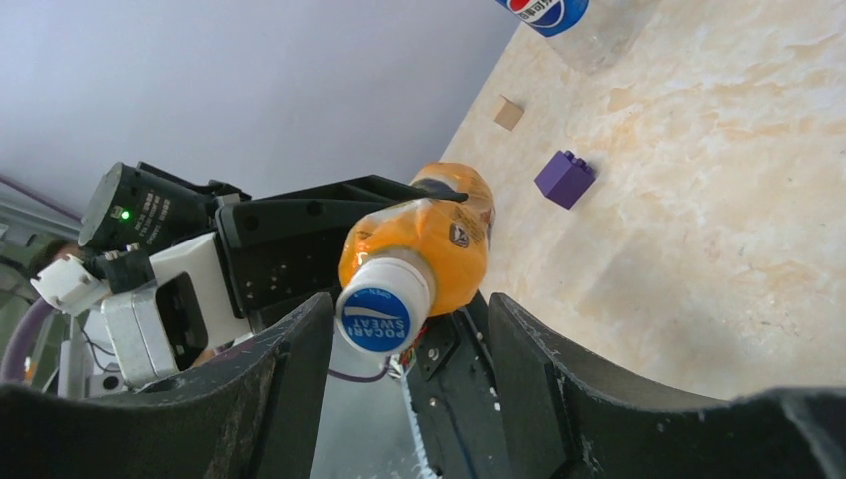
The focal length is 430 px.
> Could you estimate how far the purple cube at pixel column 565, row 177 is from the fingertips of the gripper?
~28.7 cm
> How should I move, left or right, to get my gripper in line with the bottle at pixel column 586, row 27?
right
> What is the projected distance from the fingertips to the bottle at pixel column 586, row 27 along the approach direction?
~34.2 cm
